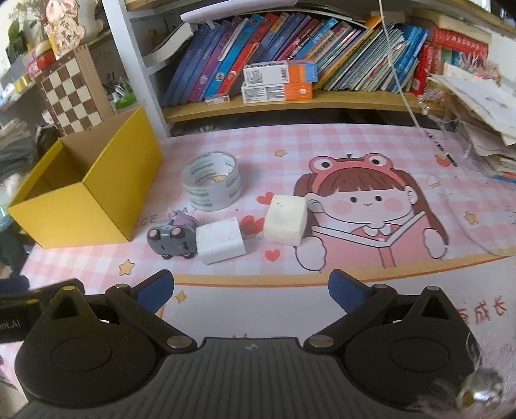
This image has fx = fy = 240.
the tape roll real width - 7.7 cm
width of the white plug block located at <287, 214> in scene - 4.6 cm
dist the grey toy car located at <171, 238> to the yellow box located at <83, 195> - 12.7 cm
